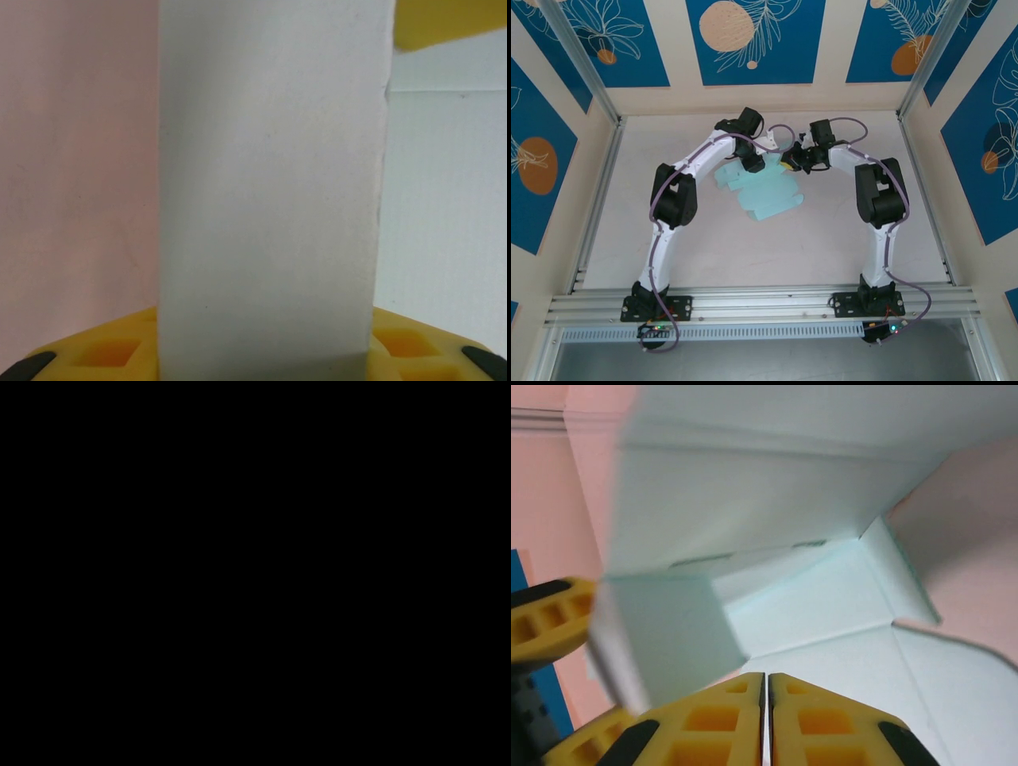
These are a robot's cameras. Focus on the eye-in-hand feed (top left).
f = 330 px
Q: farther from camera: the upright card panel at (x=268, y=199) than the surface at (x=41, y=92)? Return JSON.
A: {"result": false}
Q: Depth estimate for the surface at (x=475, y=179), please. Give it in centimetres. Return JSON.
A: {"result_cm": 14.2}
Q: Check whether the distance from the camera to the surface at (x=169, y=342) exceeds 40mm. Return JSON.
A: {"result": true}
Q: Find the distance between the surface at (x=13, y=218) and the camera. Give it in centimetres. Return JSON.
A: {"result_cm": 17.5}
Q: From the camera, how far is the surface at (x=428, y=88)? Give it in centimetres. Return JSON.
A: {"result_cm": 14.1}
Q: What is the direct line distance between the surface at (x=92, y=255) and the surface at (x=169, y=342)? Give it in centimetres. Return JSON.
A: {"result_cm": 13.0}
